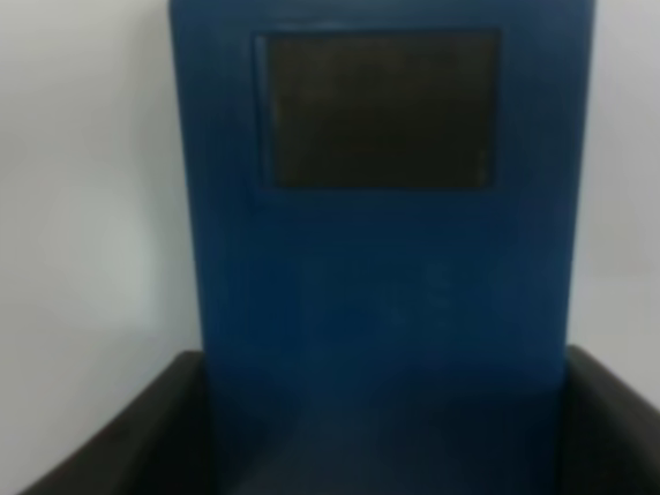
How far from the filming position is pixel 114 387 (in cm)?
13.4

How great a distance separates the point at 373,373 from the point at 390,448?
0.041 feet

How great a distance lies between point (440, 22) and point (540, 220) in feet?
0.095

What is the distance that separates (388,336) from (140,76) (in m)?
0.060

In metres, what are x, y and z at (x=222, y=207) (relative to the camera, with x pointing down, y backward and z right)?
(-0.006, -0.097, -0.015)

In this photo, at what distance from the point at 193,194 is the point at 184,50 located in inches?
0.75

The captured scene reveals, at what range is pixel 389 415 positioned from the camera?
103 mm

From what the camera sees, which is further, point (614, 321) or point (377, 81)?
point (614, 321)

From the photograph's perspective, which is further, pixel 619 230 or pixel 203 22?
pixel 619 230

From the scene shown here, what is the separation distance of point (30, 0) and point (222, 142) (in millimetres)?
49

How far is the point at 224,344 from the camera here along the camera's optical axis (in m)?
0.103

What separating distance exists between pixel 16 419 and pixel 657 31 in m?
0.134

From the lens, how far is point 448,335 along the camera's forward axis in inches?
3.89

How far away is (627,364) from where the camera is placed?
130mm

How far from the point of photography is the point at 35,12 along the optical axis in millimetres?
116

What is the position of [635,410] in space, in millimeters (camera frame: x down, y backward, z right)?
(21, -90, 39)

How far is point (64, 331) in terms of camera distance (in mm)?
132

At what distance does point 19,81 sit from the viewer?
4.71 inches

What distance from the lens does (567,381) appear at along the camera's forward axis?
4.03 inches

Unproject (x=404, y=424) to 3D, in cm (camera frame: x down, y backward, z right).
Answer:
(2.6, -10.3, 1.1)

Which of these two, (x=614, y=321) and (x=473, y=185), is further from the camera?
(x=614, y=321)
